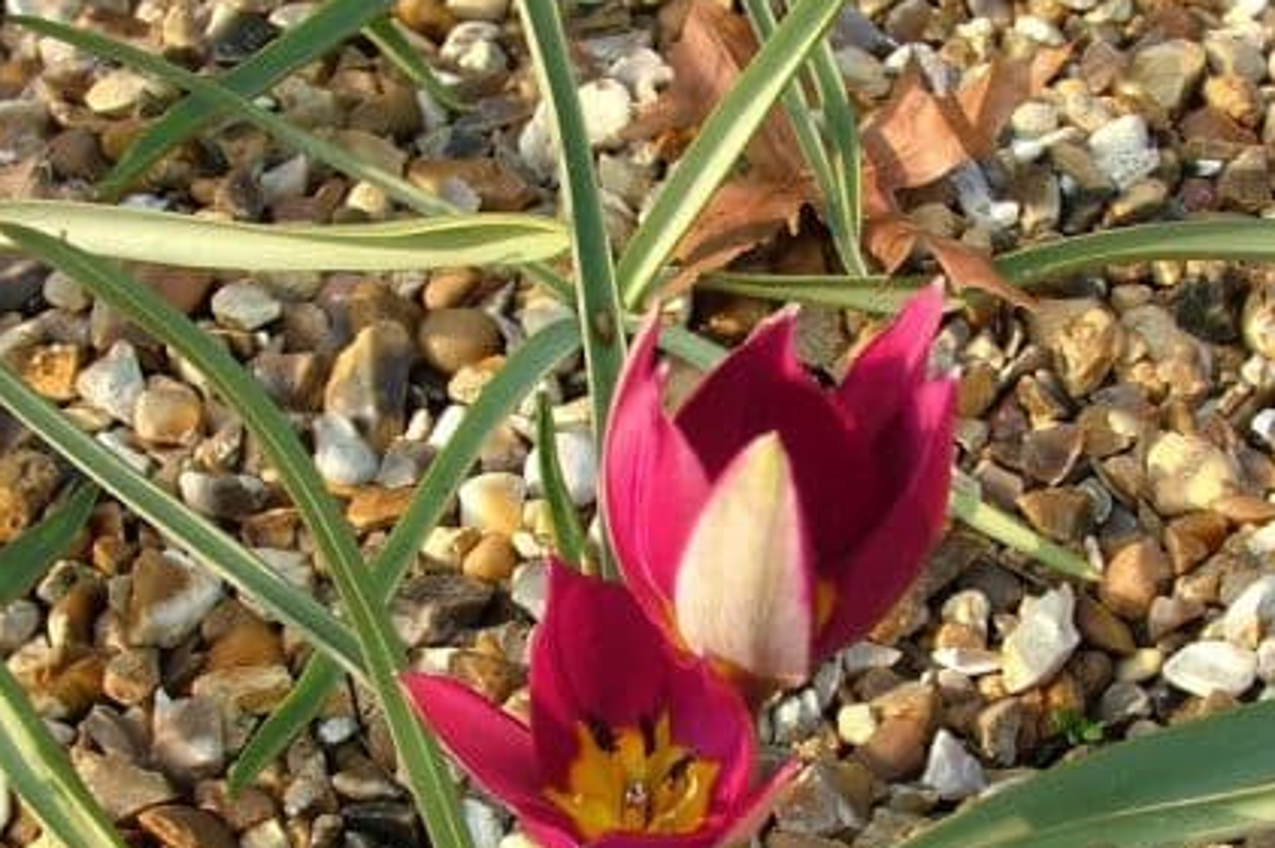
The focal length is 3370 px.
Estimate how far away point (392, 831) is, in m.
0.564
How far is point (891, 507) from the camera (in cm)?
41.5
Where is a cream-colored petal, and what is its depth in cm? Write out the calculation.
Location: (749, 570)
Endpoints: (749, 673), (761, 434)
Apparent size = √((761 - 749)² + (673 - 434)²) = 239 px
Real size ≈ 2.8 cm
Depth = focal length × real size / apparent size = 3370 × 2.8 / 239 = 39.5 cm
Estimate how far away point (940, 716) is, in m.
0.583
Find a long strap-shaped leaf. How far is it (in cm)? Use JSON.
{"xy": [349, 598], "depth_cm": 48.7}
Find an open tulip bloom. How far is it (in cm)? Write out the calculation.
Location: (779, 495)
Endpoints: (649, 610), (940, 313)
Apparent size = √((940 - 649)² + (610 - 313)²) = 416 px
Real size ≈ 5.1 cm
Depth = focal length × real size / apparent size = 3370 × 5.1 / 416 = 41.3 cm
